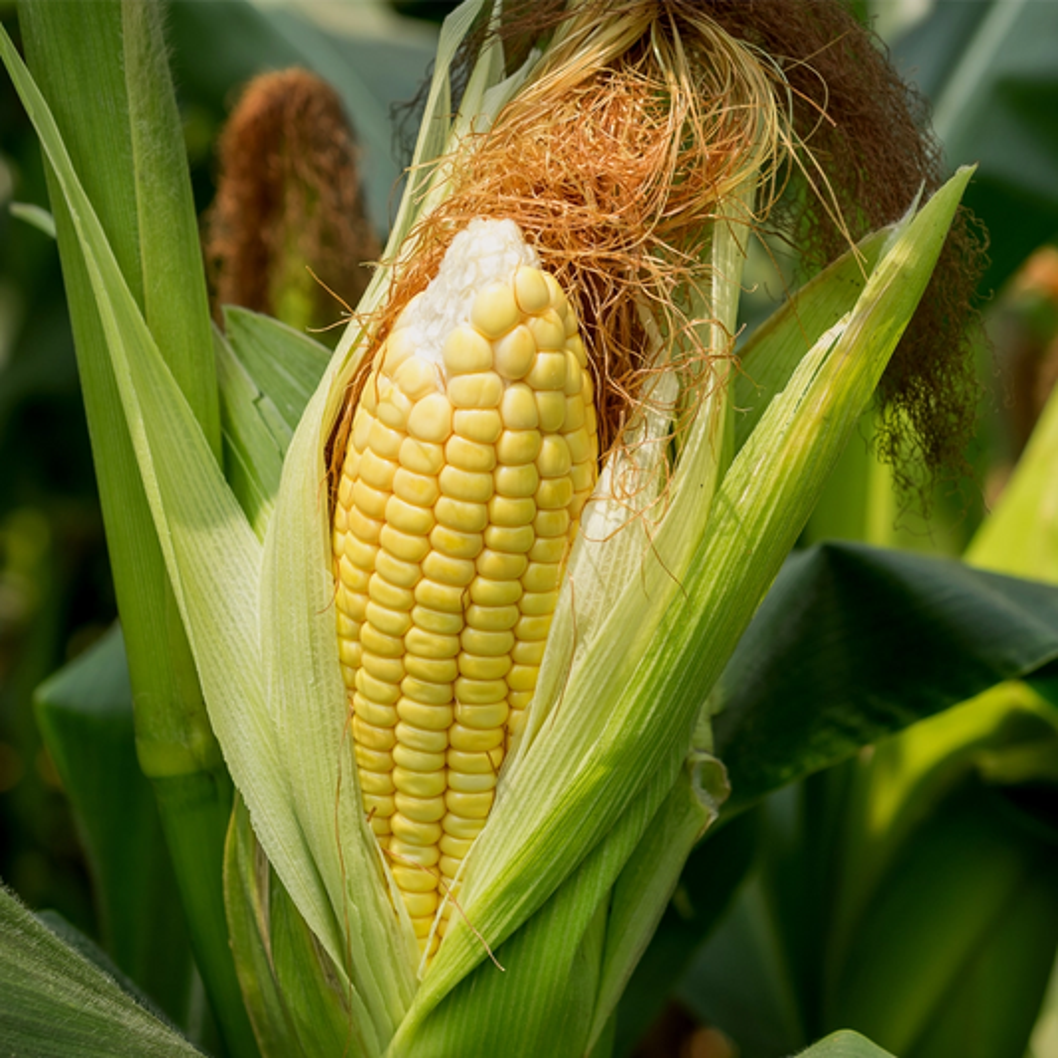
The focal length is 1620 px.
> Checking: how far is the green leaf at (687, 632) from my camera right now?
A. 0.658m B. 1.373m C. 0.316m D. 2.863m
C. 0.316m
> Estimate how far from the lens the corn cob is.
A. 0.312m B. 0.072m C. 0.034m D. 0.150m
A. 0.312m
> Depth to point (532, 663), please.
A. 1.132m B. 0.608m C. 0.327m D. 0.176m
C. 0.327m
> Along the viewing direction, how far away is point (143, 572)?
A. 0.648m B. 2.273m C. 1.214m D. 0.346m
D. 0.346m
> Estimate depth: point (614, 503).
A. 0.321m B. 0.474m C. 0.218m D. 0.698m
A. 0.321m
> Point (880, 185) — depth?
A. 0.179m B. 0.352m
B. 0.352m
